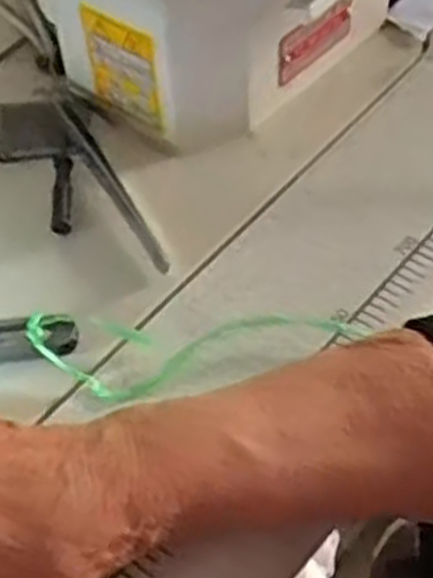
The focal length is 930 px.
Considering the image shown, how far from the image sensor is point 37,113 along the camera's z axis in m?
0.452

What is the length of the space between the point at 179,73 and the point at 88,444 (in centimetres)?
18.0

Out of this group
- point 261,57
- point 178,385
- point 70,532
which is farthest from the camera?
point 261,57

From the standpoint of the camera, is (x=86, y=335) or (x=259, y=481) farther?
(x=86, y=335)

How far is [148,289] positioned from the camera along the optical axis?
399 millimetres

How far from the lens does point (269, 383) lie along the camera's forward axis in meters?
0.319

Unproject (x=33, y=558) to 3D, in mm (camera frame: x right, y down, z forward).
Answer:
(-56, 83, 279)

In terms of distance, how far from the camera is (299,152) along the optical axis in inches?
17.12

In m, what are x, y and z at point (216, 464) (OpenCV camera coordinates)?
(0.000, 0.056, 0.295)

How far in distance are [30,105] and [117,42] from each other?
62 millimetres

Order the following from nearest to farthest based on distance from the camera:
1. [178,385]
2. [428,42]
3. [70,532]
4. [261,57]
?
[70,532]
[178,385]
[261,57]
[428,42]

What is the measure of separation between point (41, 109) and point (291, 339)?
17.4 centimetres

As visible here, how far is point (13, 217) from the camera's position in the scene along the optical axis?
16.74 inches

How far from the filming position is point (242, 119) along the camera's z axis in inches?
17.35

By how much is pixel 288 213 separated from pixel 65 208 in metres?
0.100

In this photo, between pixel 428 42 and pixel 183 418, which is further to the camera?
pixel 428 42

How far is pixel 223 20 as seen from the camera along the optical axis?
0.393 m

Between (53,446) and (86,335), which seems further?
(86,335)

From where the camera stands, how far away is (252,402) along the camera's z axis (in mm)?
311

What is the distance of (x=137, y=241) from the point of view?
410 mm

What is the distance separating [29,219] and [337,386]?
0.176m

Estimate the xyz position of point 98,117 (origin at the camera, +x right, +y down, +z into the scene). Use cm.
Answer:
(-5.8, -8.3, 46.3)
